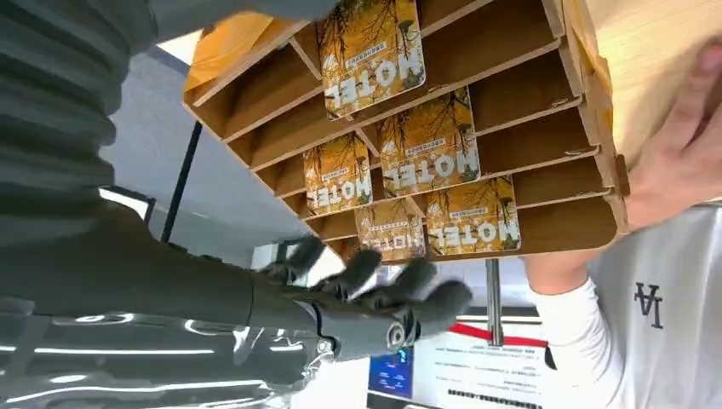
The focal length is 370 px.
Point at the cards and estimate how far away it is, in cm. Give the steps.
Location: (427, 153)
Opposite edges: (381, 151), (474, 134)
Size in pixels = sqrt((474 - 381)^2 + (151 - 134)^2) = 95 px
Real size ≈ 4.9 cm
Depth = focal length * real size / size in pixels = 370 * 4.9 / 95 = 19.1 cm
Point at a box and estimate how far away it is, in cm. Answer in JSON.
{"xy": [528, 51], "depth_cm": 13.6}
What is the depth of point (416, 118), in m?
0.186
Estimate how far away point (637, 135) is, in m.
0.318
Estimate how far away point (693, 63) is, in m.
0.235
